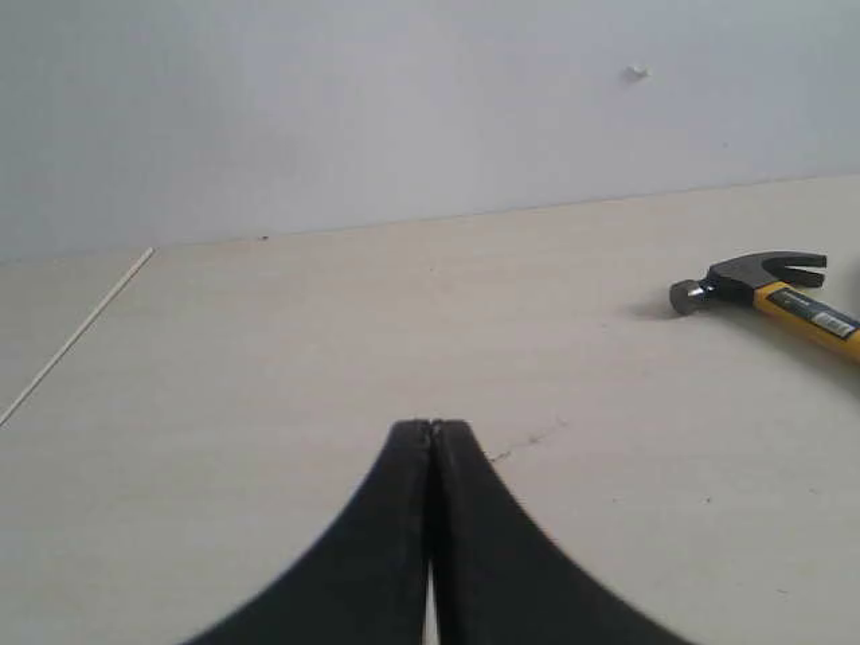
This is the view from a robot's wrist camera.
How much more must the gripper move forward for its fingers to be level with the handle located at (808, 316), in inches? 11.1 inches
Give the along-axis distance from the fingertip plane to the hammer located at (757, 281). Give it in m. 0.323 meters
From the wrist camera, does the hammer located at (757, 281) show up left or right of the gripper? Right
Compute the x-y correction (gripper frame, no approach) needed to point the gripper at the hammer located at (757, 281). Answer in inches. Right: 8.7 inches, then down: 3.1 inches
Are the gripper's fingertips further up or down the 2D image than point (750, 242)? Down
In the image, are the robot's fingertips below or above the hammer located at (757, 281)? Below
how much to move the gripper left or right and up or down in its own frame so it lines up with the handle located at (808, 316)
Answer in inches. Right: 9.2 inches, then down: 3.4 inches
